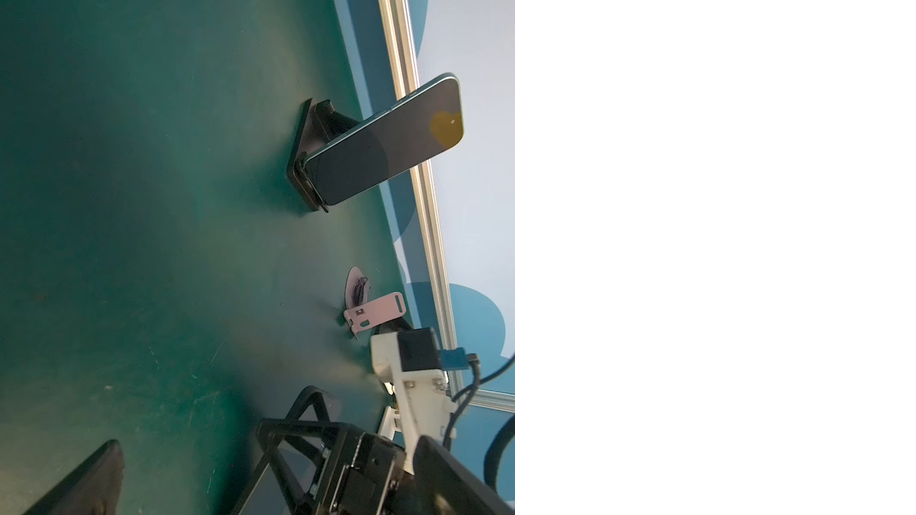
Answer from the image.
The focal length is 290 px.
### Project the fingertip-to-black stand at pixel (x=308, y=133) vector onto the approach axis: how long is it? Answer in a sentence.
Looking down the gripper's axis, the fingertips are behind the black stand at pixel (x=308, y=133) by 30.5 cm.

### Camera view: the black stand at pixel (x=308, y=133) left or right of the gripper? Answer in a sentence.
The black stand at pixel (x=308, y=133) is positioned to the gripper's right.

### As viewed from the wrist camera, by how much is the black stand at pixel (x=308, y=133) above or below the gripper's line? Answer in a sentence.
On the wrist cam picture, the black stand at pixel (x=308, y=133) is away from where the fingers aim, vertically, by 8.3 cm up.

